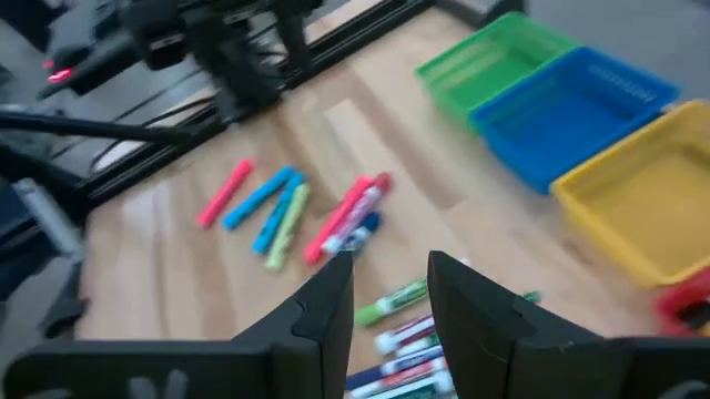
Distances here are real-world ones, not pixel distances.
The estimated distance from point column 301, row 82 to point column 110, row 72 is 61cm.
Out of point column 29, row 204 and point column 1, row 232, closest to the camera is point column 29, row 204.
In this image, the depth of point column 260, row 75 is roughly 61cm.
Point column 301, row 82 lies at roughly 64cm from the camera.
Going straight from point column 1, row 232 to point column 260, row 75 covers 56cm.
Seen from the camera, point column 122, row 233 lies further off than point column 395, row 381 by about 26cm.
